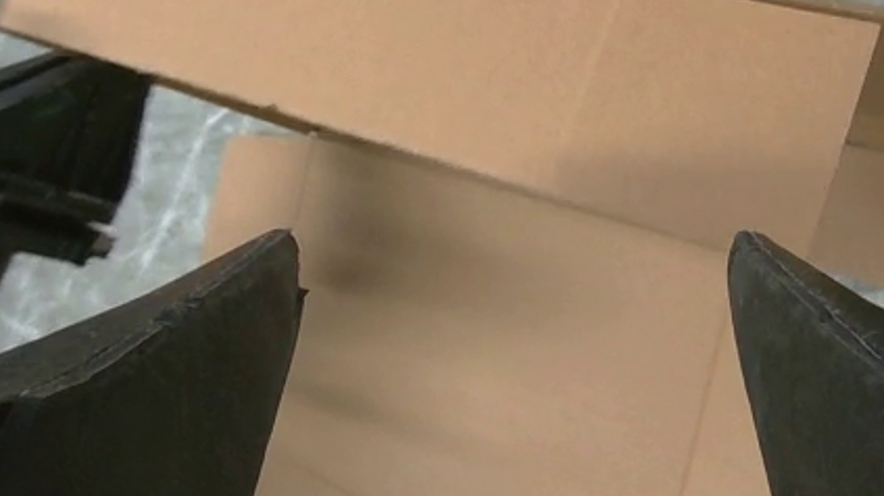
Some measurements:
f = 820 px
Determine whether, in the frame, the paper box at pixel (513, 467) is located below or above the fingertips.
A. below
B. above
A
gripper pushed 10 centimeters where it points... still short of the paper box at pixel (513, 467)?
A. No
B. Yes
A
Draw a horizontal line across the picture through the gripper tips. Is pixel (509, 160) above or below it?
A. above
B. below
A
